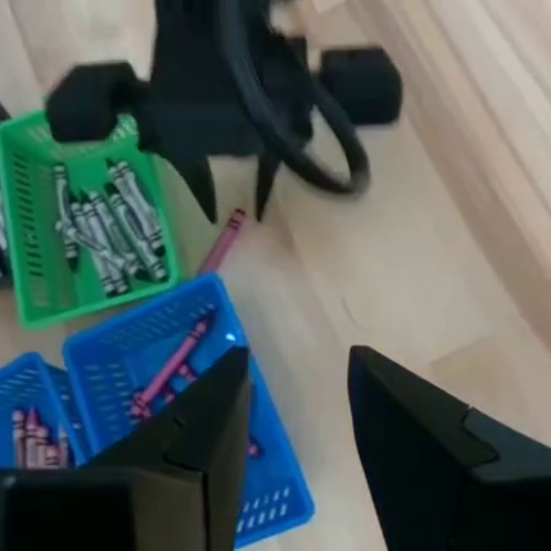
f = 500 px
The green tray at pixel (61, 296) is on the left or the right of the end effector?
left
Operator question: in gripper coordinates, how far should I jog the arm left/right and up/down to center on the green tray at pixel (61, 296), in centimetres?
15.4 cm to the left, 8.5 cm down
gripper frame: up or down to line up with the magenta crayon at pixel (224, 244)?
down
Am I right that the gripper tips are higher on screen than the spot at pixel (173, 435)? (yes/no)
yes
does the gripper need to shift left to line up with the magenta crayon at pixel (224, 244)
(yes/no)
yes
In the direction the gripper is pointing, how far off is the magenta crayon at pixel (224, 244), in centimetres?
roughly 24.9 cm
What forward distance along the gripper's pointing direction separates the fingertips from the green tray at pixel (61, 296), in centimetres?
roughly 24.1 cm
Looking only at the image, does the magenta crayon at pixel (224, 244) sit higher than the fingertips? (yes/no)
yes
